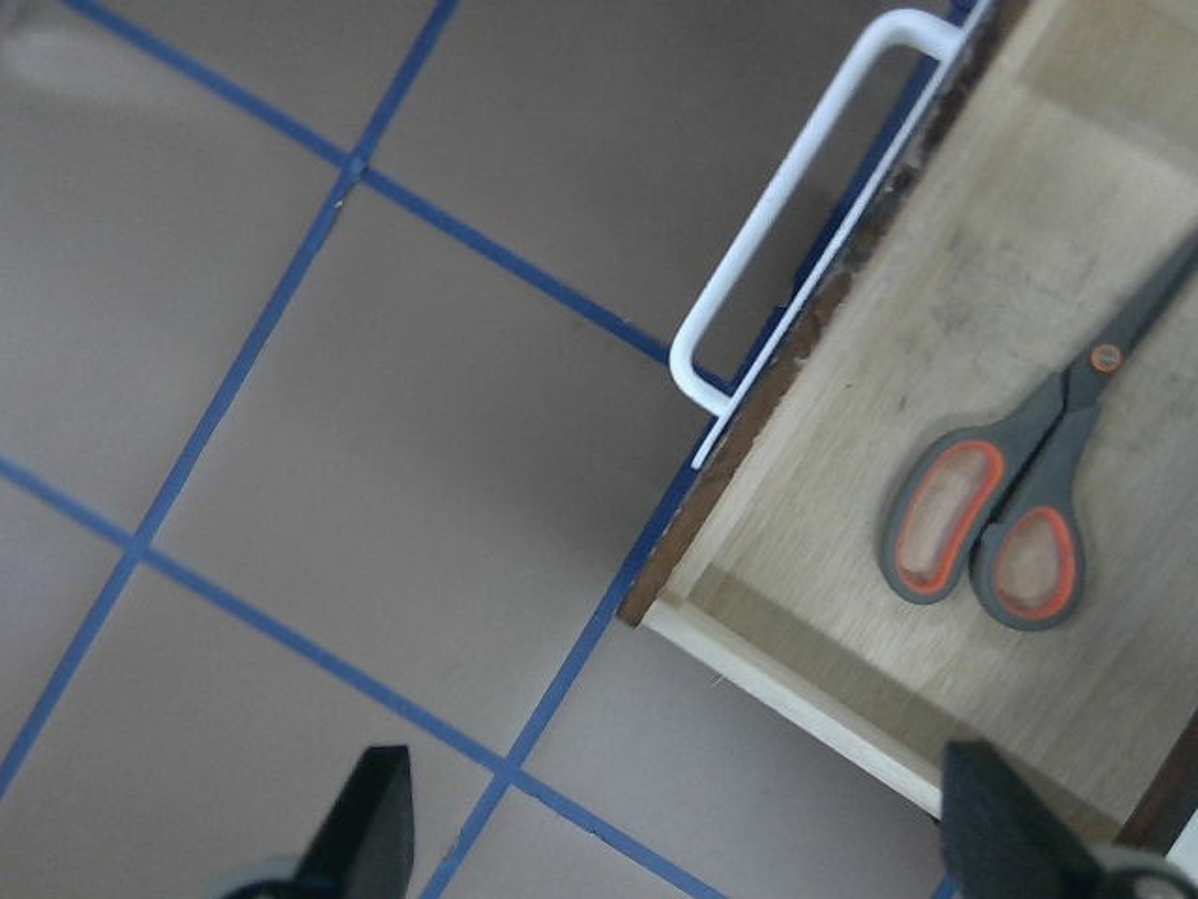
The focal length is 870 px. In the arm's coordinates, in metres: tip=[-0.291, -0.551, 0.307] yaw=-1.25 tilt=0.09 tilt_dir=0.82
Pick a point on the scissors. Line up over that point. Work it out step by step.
Scissors: at (987, 491)
Going straight down, the gripper lands at: (656, 600)
Error right in the picture ≈ 0.129 m
Error up in the picture ≈ 0.035 m
Picture right, in the arm's axes = (cos(yaw), sin(yaw)) = (cos(-1.25), sin(-1.25)) = (0.315, -0.949)
Picture up, in the arm's axes = (-sin(yaw), cos(yaw)) = (0.949, 0.315)
Move = error right × picture right + error up × picture up = 0.129 × (0.315, -0.949) + 0.035 × (0.949, 0.315) = (0.074, -0.111) m
New position = tip + move = (-0.291, -0.551) + (0.074, -0.111) = (-0.217, -0.662) m
Distance to move = √(0.074² + (-0.111)²) = 0.133 m
Lined up to begin with (within 0.02 m)? 0.133 ≥ 0.02, so no
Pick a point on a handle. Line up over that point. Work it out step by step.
Handle: at (858, 60)
Going straight down, the gripper lands at: (656, 600)
Error right in the picture ≈ 0.076 m
Error up in the picture ≈ 0.196 m
Picture right, in the arm's axes = (cos(yaw), sin(yaw)) = (cos(-1.25), sin(-1.25)) = (0.315, -0.949)
Picture up, in the arm's axes = (-sin(yaw), cos(yaw)) = (0.949, 0.315)
Move = error right × picture right + error up × picture up = 0.076 × (0.315, -0.949) + 0.196 × (0.949, 0.315) = (0.210, -0.010) m
New position = tip + move = (-0.291, -0.551) + (0.210, -0.010) = (-0.081, -0.561) m
Distance to move = √(0.210² + (-0.010)²) = 0.210 m
Lined up to begin with (within 0.02 m)? 0.210 ≥ 0.02, so no
